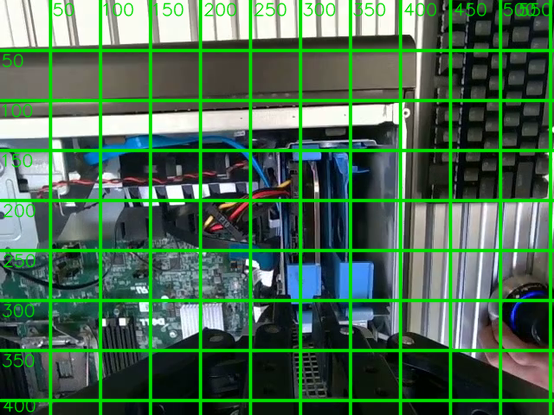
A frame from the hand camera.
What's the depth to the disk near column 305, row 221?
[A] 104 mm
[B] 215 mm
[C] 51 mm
B
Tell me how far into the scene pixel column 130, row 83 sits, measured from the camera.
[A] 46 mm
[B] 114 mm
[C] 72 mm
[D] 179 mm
D
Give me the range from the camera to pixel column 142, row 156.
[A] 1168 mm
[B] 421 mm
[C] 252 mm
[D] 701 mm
C
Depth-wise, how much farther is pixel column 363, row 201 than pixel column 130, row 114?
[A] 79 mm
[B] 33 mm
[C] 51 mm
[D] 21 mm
A
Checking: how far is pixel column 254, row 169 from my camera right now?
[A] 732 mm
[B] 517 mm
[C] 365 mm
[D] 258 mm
D
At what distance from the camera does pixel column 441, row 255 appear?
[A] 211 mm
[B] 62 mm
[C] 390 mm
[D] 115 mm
C
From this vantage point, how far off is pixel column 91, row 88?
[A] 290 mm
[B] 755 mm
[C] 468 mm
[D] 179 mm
D
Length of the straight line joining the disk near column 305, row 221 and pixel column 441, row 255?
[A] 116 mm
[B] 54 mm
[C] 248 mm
C
